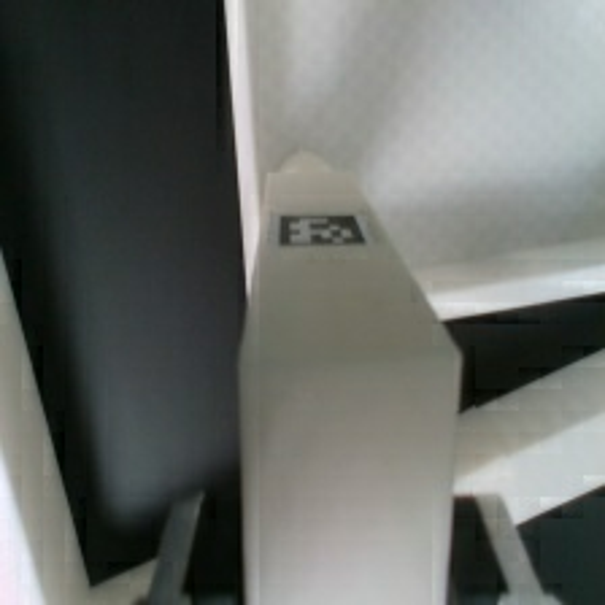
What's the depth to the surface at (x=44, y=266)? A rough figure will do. About 0.19 meters.
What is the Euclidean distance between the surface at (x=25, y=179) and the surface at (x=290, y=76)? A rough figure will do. Best guess: 0.12 meters.
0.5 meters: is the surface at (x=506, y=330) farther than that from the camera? no
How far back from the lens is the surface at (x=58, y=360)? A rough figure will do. Roughly 0.20 meters from the viewpoint.
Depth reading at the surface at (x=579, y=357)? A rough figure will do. Looks like 0.21 meters.
